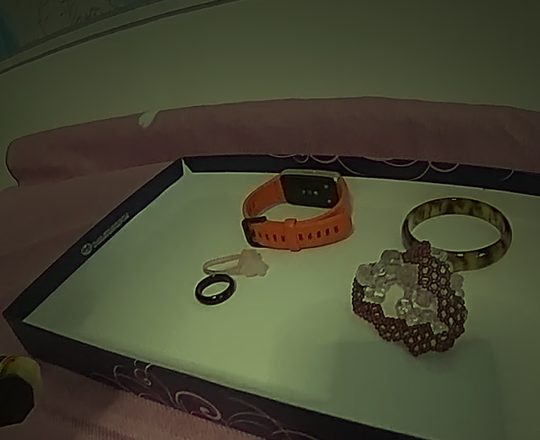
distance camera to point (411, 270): 213 mm
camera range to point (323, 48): 376 mm
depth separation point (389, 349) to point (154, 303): 67 mm
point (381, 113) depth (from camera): 360 mm
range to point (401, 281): 217 mm
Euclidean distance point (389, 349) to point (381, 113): 207 mm
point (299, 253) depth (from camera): 281 mm
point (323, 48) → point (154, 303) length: 234 mm
